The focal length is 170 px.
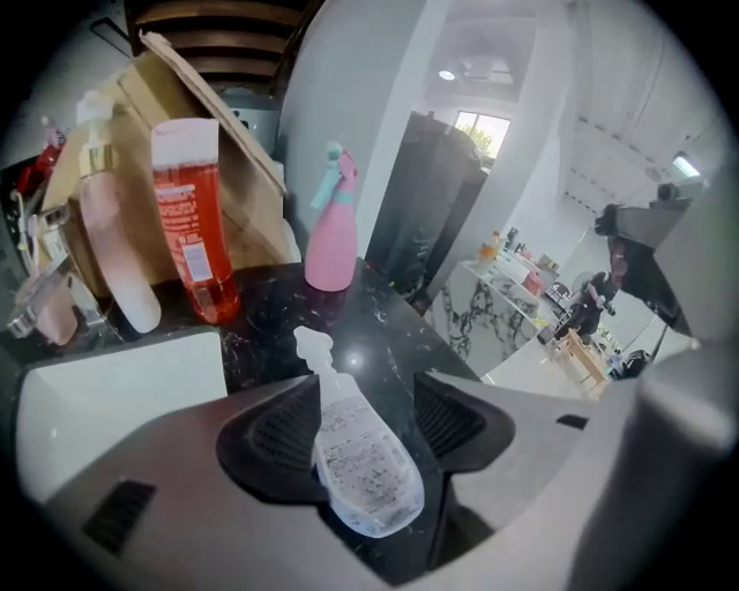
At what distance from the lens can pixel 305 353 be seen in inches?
7.41

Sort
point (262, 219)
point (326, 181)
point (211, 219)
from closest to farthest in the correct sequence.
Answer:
point (211, 219) < point (326, 181) < point (262, 219)

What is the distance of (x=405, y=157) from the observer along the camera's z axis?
2.000 ft

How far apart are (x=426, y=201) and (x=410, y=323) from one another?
2.406 feet

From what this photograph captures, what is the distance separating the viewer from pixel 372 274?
35.6 cm

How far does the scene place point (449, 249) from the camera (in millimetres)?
1238

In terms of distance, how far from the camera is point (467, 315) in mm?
756

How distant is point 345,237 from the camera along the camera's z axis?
0.809ft

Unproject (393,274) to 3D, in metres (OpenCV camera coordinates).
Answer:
(0.148, -0.103, 0.978)

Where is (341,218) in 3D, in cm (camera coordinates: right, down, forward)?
(-3.6, -10.3, 23.1)

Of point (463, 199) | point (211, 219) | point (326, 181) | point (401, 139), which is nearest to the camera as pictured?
point (211, 219)

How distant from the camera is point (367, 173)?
0.48m

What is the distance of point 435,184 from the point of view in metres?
0.72

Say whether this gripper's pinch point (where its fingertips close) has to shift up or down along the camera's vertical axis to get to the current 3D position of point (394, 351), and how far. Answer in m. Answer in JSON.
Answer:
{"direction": "down", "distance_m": 0.026}

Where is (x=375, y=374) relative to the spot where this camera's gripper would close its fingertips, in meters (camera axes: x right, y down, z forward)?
(0.002, 0.043, 0.081)

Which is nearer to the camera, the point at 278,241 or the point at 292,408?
the point at 292,408

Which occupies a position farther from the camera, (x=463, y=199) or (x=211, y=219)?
(x=463, y=199)

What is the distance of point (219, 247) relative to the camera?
145 mm

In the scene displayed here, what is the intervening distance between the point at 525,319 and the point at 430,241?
0.65 metres

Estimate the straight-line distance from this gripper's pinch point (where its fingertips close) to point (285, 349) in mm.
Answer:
129

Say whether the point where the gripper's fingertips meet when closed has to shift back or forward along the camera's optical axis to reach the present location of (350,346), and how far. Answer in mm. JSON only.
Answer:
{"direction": "forward", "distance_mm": 102}

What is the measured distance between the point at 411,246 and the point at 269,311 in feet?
2.69

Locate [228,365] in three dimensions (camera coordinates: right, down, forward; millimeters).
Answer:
(-149, 79, 149)

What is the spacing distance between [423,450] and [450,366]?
0.12m

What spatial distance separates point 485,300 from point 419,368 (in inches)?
25.63

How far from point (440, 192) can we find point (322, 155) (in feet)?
1.99

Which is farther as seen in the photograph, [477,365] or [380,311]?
[477,365]
